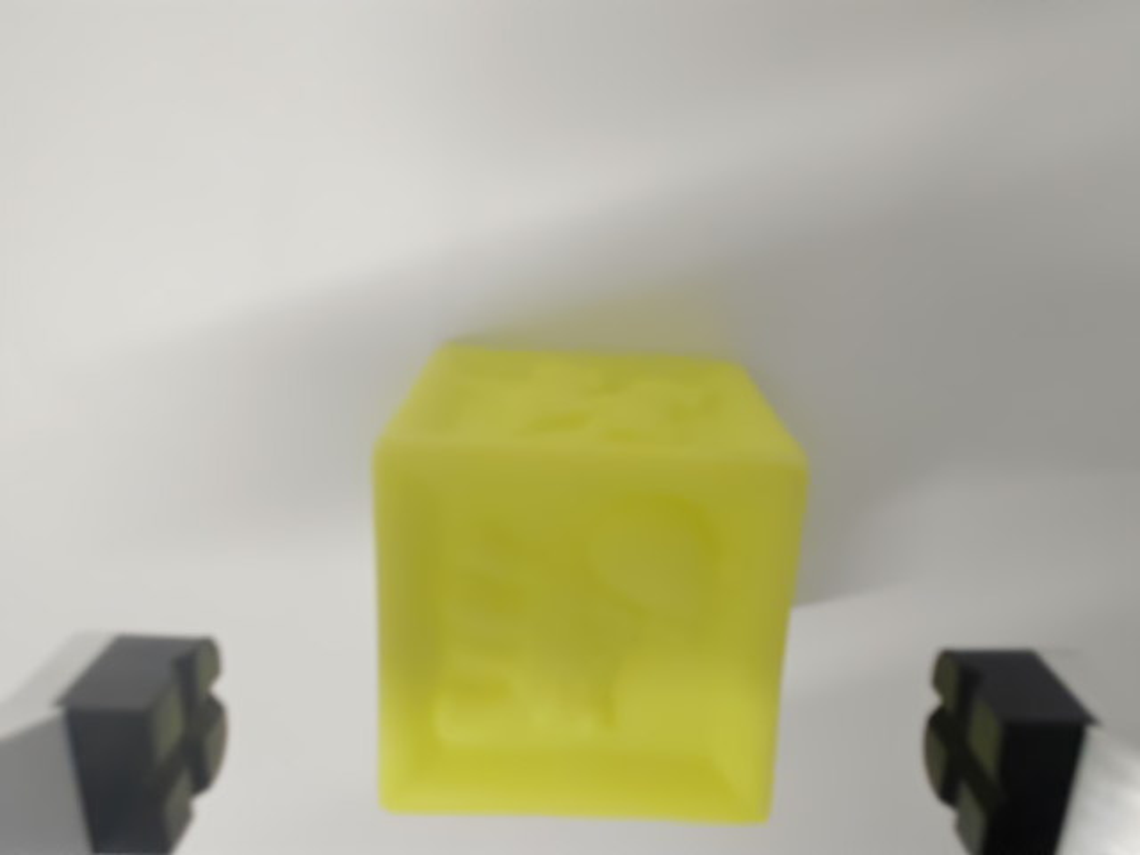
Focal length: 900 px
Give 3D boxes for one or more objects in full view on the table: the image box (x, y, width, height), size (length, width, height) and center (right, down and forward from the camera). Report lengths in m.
1. yellow cube block: [374, 346, 433, 475], [0.055, 0.052, 0.054], [0.003, 0.020, 0.140] m

